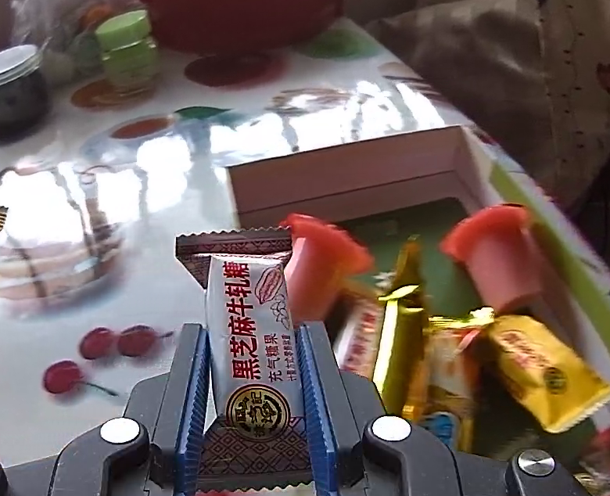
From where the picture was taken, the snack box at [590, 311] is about 7.6 inches away.
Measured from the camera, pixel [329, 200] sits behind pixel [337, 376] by 7.2 inches.
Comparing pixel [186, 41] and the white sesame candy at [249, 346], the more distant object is pixel [186, 41].
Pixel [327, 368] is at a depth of 4.0 inches.
